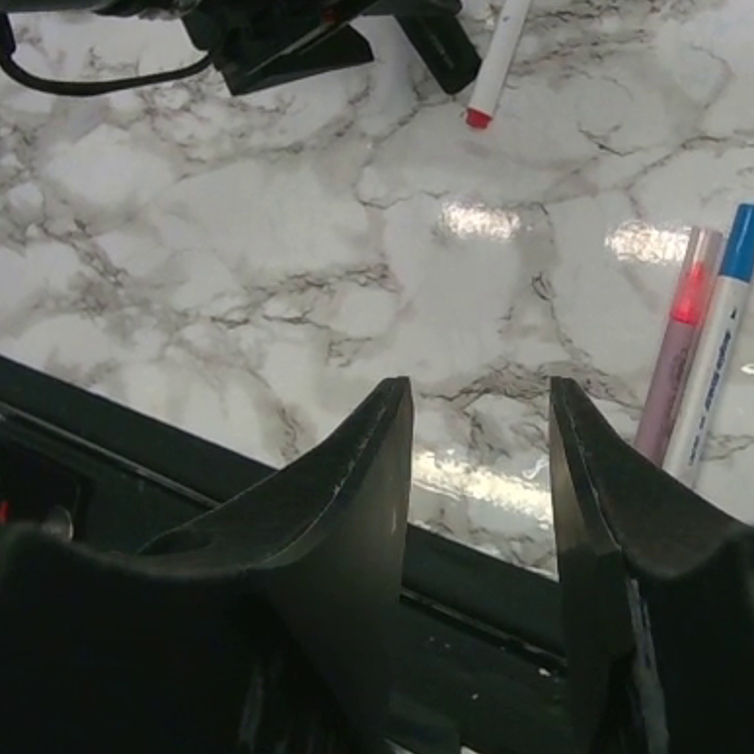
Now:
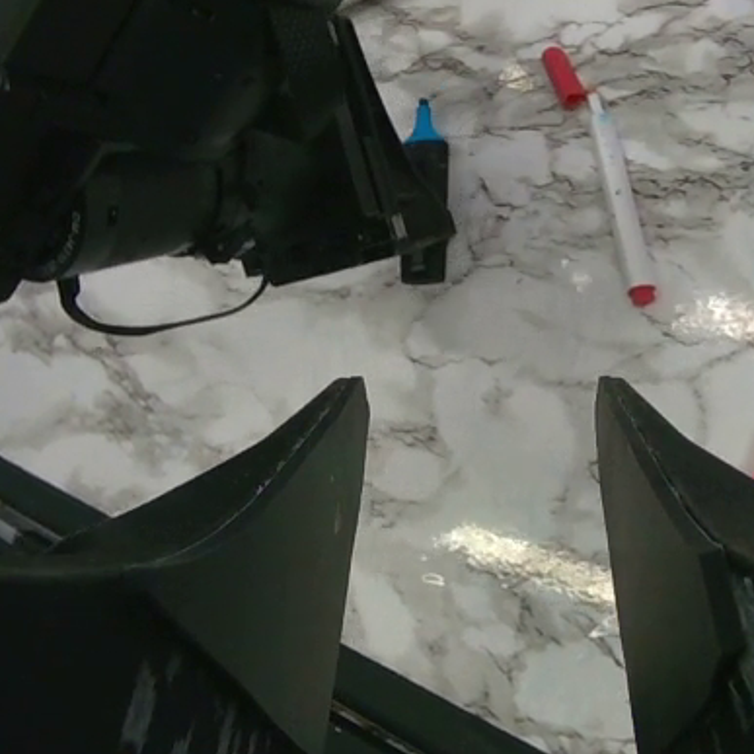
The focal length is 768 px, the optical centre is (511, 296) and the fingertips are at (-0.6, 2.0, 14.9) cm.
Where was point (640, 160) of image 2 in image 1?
out of view
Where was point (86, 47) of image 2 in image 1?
out of view
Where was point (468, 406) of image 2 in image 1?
[418, 240]
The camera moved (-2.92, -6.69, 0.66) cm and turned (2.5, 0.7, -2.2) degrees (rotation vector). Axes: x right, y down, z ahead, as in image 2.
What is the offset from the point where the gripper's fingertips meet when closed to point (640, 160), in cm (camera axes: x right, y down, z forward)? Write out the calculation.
In image 1: out of view, so can't triangulate
Depth by eye ≈ 35.8 cm
Right of the camera = (x - centre x) · depth / focal length = (640 - 511) · 35.8 / 768 = 6.0 cm
Down from the camera = (y - centre y) · depth / focal length = (160 - 296) · 35.8 / 768 = -6.3 cm
Offset = (right, down, depth) - fingertips = (6.0, -6.3, 35.8) - (-0.6, 2.0, 14.9) = (6.6, -8.3, 20.9) cm
Between the fingers? no
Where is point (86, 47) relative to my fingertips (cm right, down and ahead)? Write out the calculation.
In image 1: out of view, so can't triangulate
Depth by eye ≈ 17.7 cm
Right of the camera = (x - centre x) · depth / focal length = (86 - 511) · 17.7 / 768 = -9.8 cm
Down from the camera = (y - centre y) · depth / focal length = (47 - 296) · 17.7 / 768 = -5.7 cm
Offset = (right, down, depth) - fingertips = (-9.8, -5.7, 17.7) - (-0.6, 2.0, 14.9) = (-9.2, -7.7, 2.8) cm
Between the fingers? no
